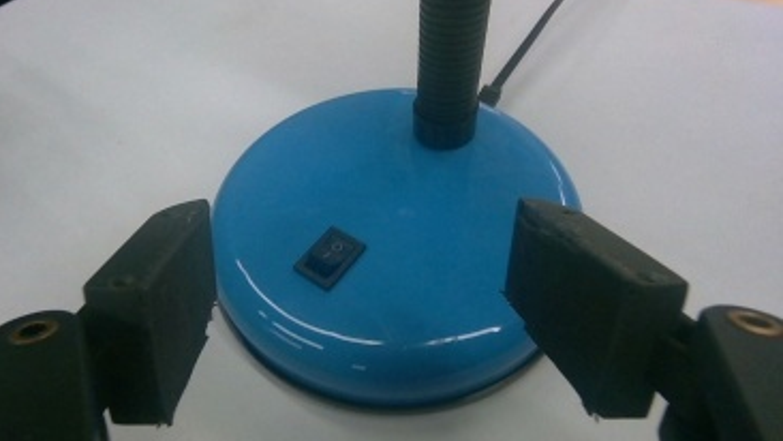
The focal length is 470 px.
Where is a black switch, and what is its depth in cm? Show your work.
Position in the image: (336, 249)
Opposite edges: (311, 279), (347, 236)
Size in pixels = √((347 − 311)² + (279 − 236)²) = 56 px
Actual size ≈ 1.9 cm
Distance = focal length × actual size ÷ size in pixels = 470 × 1.9 ÷ 56 = 15.9 cm
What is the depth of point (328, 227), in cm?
16.3
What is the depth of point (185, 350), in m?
0.082
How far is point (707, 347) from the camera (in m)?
0.063
